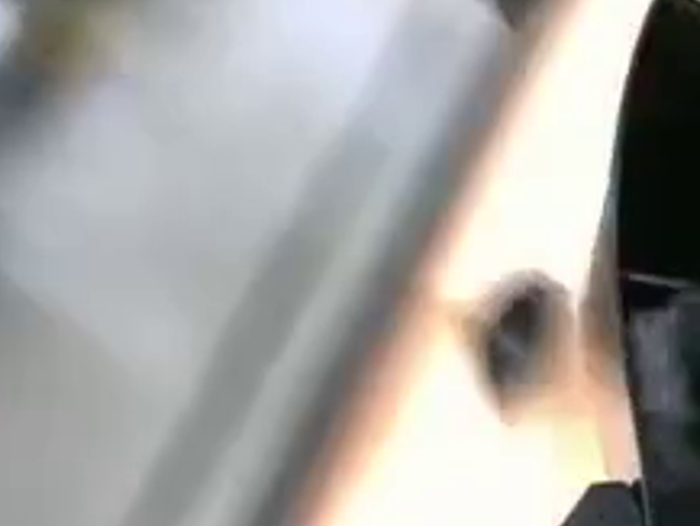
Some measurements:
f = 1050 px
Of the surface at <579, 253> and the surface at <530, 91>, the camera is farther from the surface at <530, 91>.
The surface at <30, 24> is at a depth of 3308mm.
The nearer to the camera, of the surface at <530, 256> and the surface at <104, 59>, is the surface at <530, 256>.
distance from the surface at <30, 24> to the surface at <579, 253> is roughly 3031mm
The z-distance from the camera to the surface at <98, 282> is 2481mm.
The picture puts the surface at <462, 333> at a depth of 543mm.
